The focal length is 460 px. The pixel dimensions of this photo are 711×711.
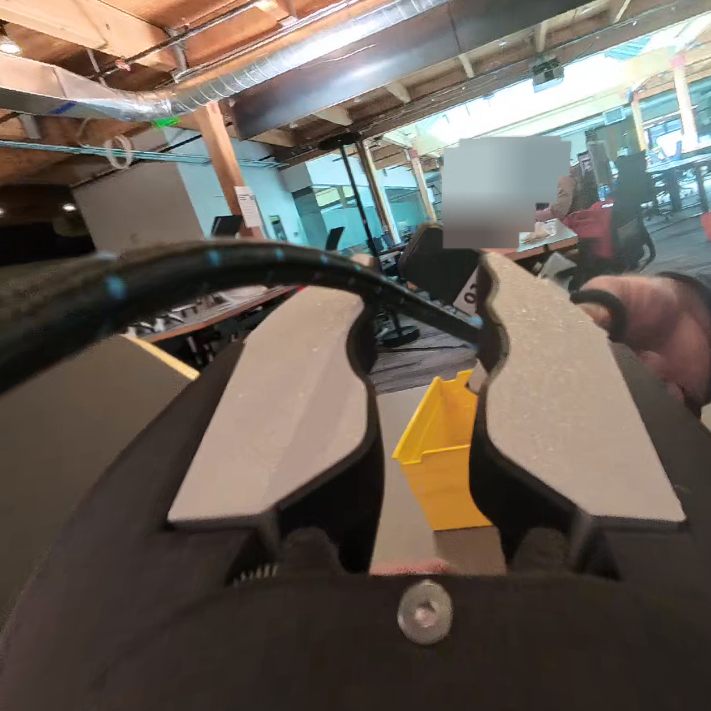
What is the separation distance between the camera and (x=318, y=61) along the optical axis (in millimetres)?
4236

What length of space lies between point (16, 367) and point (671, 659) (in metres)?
0.07

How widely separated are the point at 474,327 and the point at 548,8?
4654mm

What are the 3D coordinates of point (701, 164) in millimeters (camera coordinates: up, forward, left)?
(1968, 3946, -3562)

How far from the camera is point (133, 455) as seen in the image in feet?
0.26

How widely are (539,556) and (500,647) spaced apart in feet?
0.04

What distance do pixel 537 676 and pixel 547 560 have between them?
1.4 centimetres

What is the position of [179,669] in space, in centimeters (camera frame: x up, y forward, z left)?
(-3.0, 5.3, 1.6)

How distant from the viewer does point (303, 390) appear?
0.09 meters

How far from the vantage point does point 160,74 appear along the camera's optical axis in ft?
15.15

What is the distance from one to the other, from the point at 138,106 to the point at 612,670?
5.02m

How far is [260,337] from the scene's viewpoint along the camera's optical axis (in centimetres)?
9.8

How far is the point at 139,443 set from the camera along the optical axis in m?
0.08

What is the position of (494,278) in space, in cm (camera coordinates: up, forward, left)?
(2.0, 10.7, -3.5)

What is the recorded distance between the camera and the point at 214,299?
130.59 inches

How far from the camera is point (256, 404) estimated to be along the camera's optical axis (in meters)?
0.09

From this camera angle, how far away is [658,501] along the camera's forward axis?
6.1 centimetres
